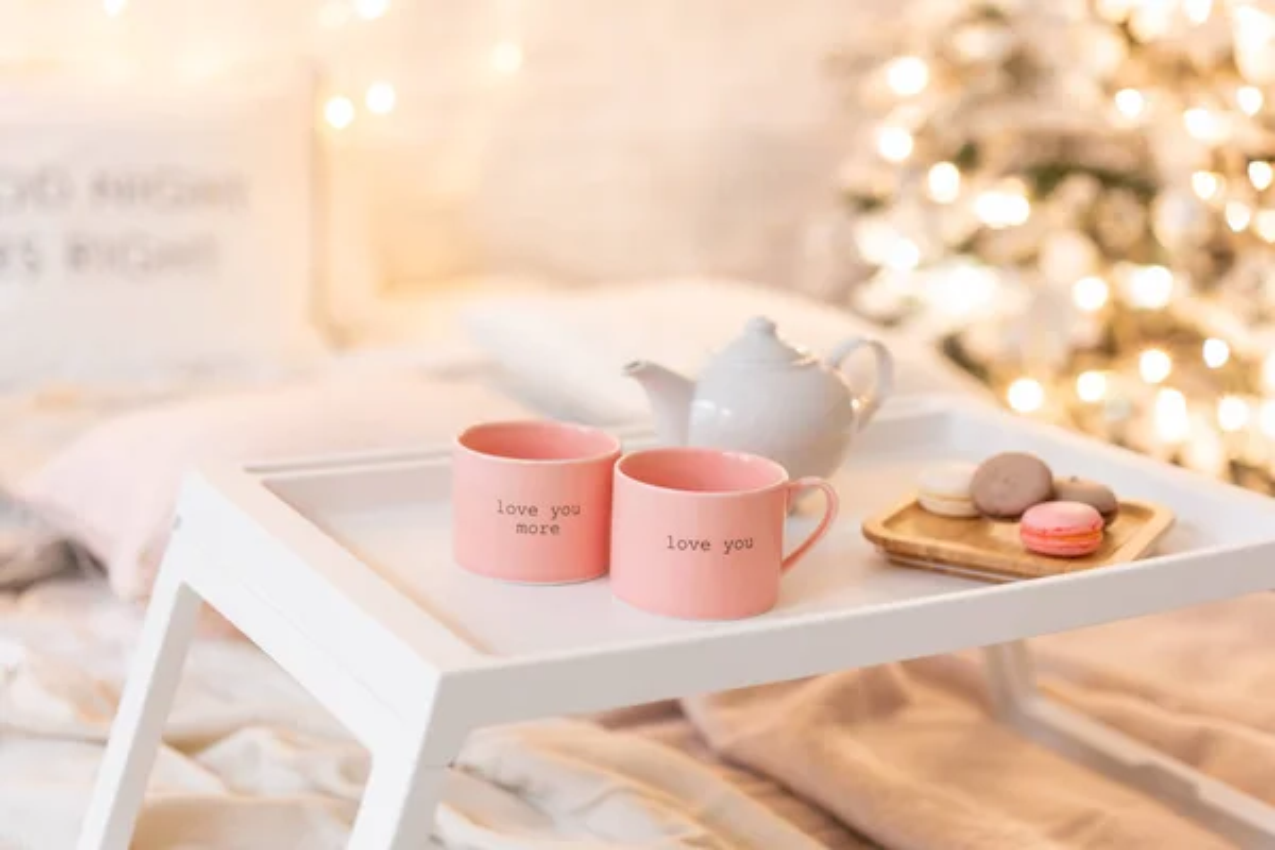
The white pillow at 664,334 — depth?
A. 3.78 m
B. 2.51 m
B. 2.51 m
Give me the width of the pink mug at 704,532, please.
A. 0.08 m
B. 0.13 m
B. 0.13 m
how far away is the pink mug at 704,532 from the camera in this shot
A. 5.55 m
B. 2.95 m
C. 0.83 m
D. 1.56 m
D. 1.56 m
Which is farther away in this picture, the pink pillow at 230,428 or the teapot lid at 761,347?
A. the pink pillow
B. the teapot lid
A. the pink pillow
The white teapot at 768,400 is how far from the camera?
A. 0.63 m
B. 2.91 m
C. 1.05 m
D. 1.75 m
D. 1.75 m
